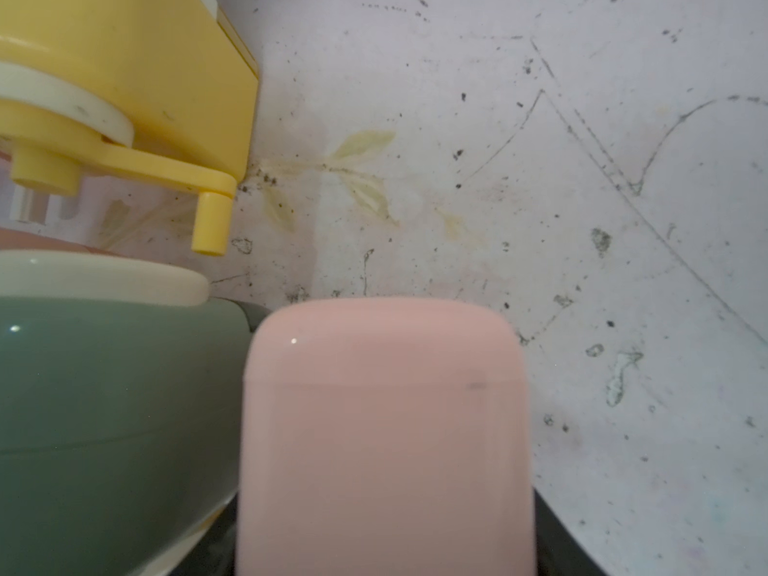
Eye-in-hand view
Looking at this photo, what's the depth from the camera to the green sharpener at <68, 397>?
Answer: The camera is 63 mm from the green sharpener at <68, 397>.
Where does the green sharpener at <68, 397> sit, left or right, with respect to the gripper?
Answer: It's left for the green sharpener at <68, 397>.
